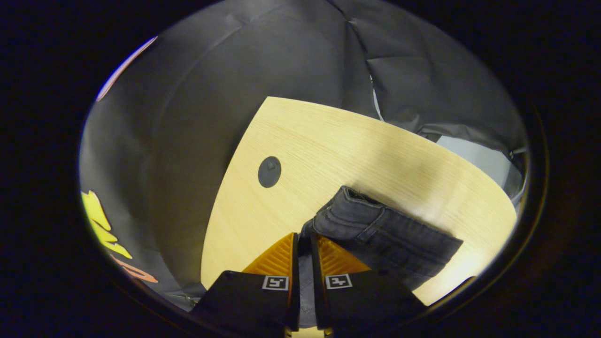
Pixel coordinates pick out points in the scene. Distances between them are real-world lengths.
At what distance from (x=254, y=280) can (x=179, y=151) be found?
306 millimetres

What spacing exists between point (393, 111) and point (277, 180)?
28.55 inches

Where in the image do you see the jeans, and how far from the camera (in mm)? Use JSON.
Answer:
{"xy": [390, 234], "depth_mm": 115}

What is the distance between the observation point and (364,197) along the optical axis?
14.9cm

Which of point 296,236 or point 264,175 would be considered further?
point 264,175

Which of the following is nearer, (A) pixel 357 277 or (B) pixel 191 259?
(A) pixel 357 277

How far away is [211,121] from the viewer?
259 millimetres

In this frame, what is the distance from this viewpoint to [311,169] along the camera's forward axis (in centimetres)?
21.0

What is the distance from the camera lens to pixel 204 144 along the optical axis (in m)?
0.275

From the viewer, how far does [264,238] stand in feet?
0.773

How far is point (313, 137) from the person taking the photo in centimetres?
22.0

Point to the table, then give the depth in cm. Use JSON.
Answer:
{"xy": [338, 141], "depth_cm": 19.4}

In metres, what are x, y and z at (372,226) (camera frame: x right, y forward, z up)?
(0.069, 0.127, -0.059)

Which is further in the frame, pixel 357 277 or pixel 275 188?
pixel 275 188

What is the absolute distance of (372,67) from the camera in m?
0.401

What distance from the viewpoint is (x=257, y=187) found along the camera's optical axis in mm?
273

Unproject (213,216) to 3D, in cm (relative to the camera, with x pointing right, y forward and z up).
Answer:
(-25.6, 37.0, -14.4)

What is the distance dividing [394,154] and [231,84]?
12.85 inches

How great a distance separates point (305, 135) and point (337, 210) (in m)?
0.140
